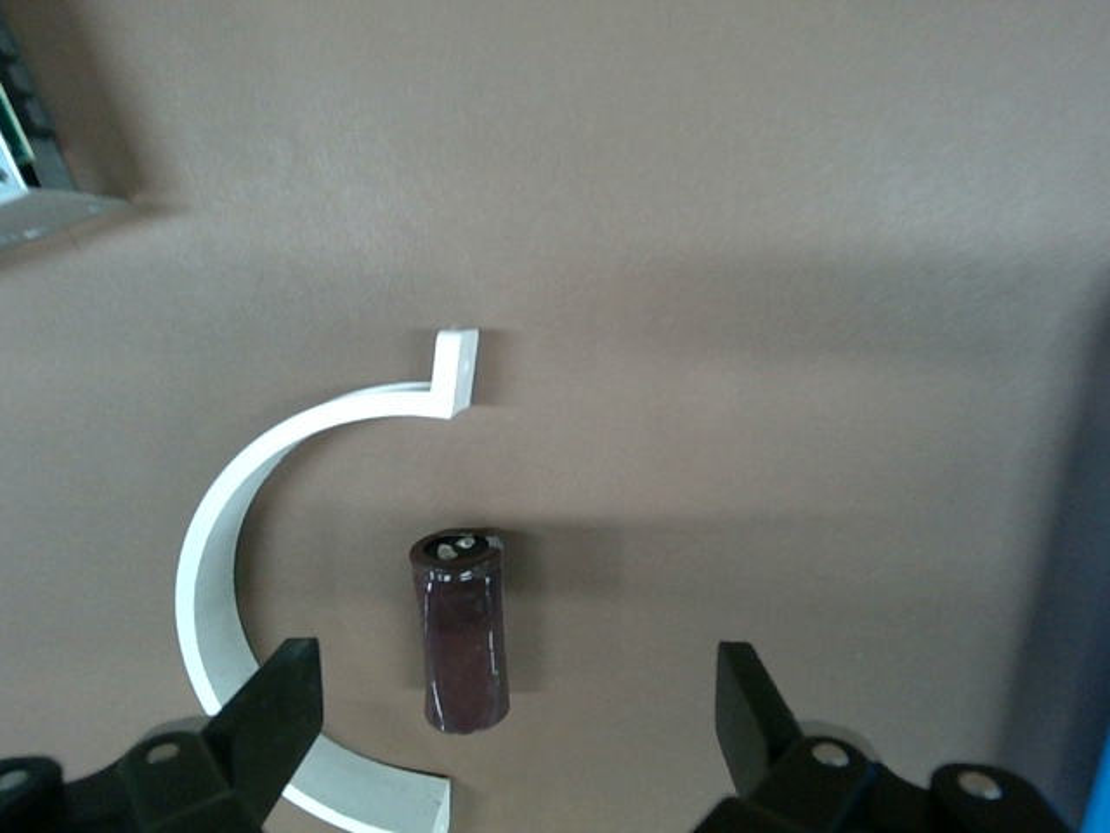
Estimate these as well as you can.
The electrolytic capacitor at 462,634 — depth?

It's 0.212 metres away.

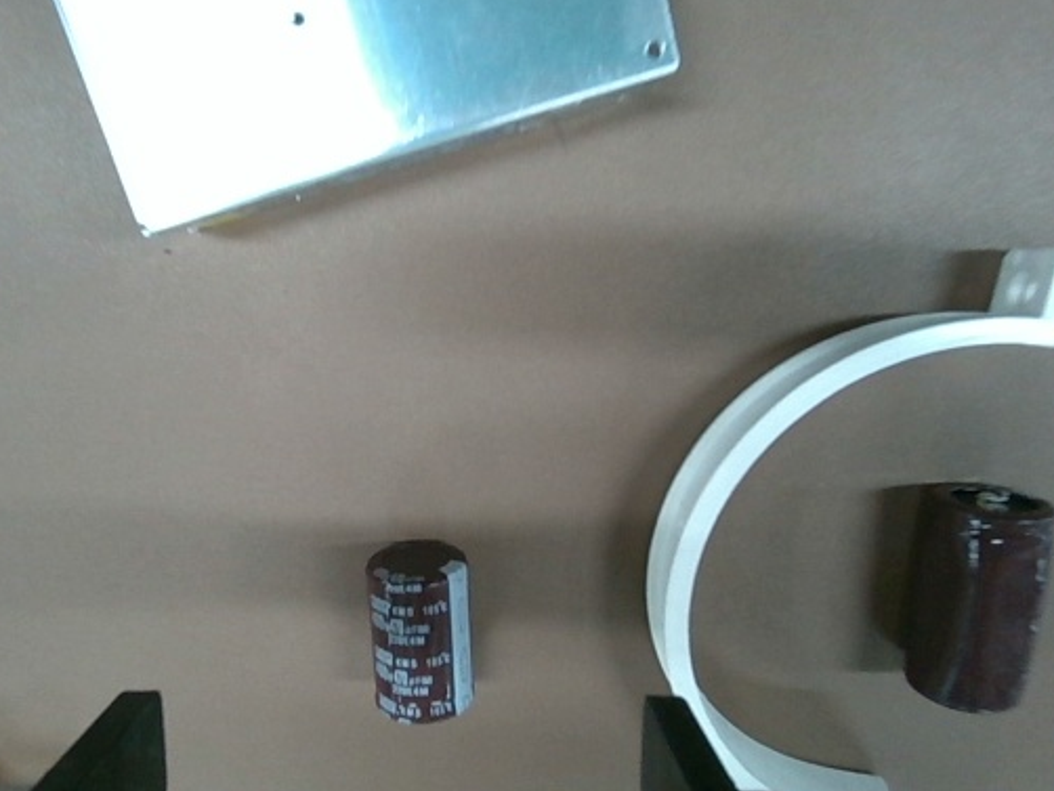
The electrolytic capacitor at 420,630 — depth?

It's 0.229 metres away.

